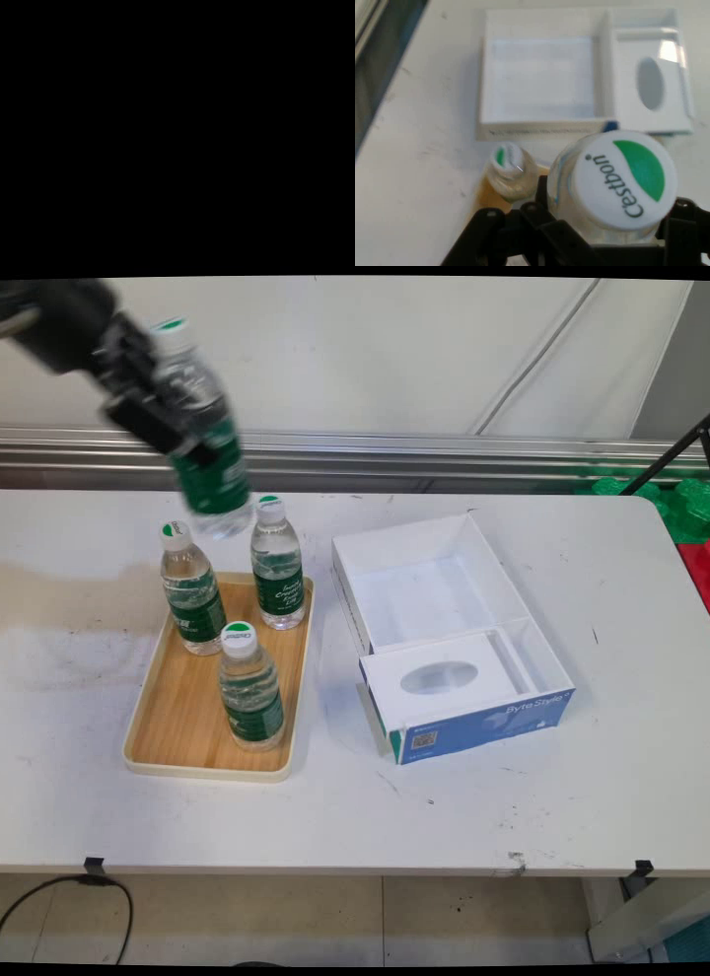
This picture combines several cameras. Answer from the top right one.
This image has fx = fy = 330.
Q: Is it the spot at (645, 61) or the spot at (556, 57) that's closer to the camera? Answer in a sentence.
A: The closer one is the spot at (645, 61).
Q: Please give distance of the spot at (502, 96) from the white box located at (544, 77). I need it in m. Tell me briefly.
A: About 0.079 m apart.
Q: How far is the spot at (464, 47) from the spot at (655, 42) in m? Tell me briefly.
A: Approximately 0.327 m.
Q: please estimate depth for the white box located at (544, 77)
I need it in m. Answer in a sentence.
A: I'd estimate 0.585 m.
Q: Please estimate how far the spot at (556, 57) lies from the spot at (645, 61). I need it in m. Tell me briefly.
A: Close to 0.155 m.
Q: From where this photo was taken, how far away is the spot at (655, 42) in m? Answer in a sentence.
A: The depth is 0.527 m.
Q: How much distance separates the camera from the spot at (420, 31) in m? Tell me briefly.
A: Roughly 0.627 m from the viewpoint.
